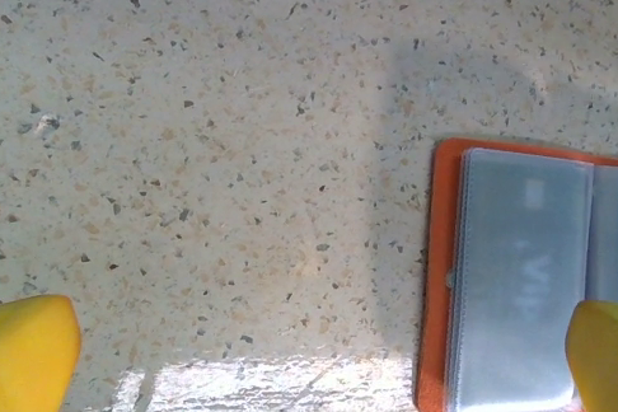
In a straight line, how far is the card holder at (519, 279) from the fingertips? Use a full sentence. From the fingertips, the distance to the card holder at (519, 279) comes to 114 mm.
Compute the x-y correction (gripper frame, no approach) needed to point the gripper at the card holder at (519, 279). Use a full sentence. To center the card holder at (519, 279) on the tool axis, the gripper moves 72 mm to the right and 52 mm down.
